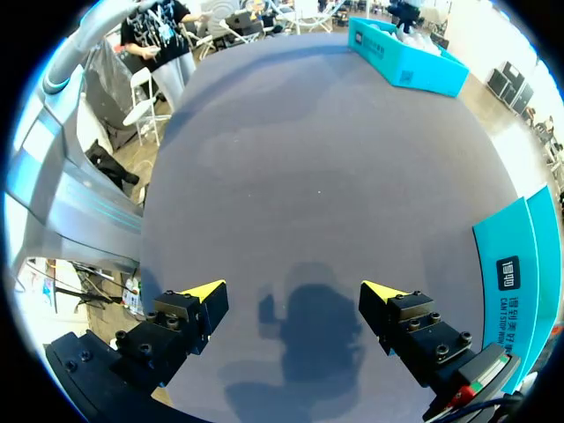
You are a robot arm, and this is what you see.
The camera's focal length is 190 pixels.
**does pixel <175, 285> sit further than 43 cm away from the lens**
nope

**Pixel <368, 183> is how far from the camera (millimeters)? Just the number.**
275

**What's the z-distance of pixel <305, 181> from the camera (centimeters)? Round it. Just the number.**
29

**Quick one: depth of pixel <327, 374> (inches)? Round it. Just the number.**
7

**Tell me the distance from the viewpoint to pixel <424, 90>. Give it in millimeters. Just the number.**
360

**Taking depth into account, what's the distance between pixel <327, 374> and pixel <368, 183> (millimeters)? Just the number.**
298

